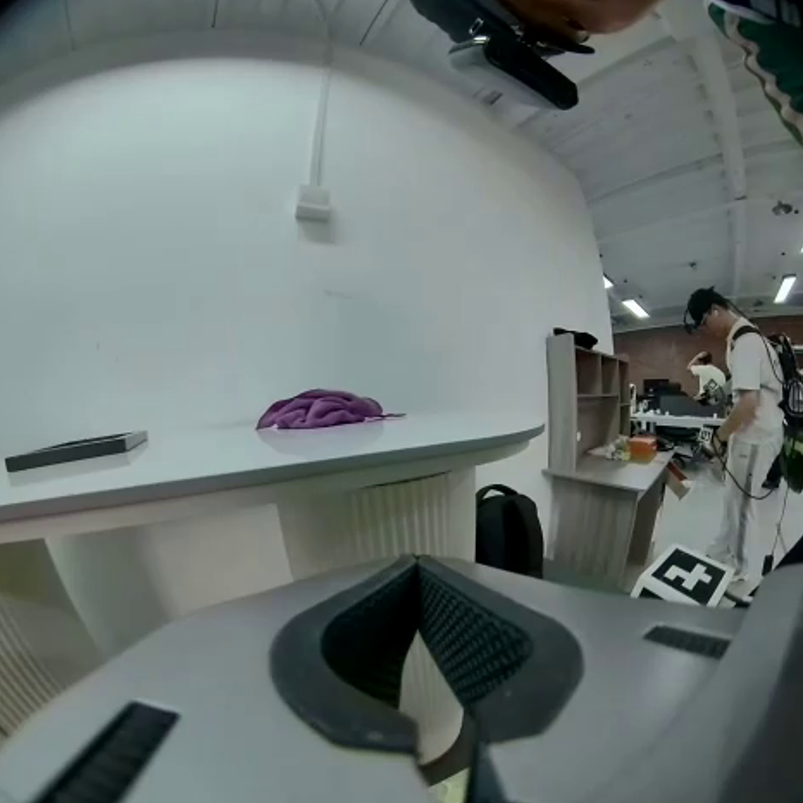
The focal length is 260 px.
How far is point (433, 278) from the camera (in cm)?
72.8
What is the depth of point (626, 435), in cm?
142.0
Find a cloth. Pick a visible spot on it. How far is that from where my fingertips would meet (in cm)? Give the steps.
Where the fingertips would meet: at (427, 552), depth: about 11.0 cm
Cloth: at (319, 407), depth: about 33.0 cm
Forward = object depth - fingertip depth = 33.0 - 11.0 = 22.0 cm
Right of the fingertips: about -12.6 cm
Down from the fingertips: about -8.7 cm
Straight-line distance = sqrt(forward^2 + right^2 + down^2) = sqrt(22.0^2 + (-12.6)^2 + (-8.7)^2) = 26.8 cm
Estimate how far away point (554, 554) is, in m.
1.16
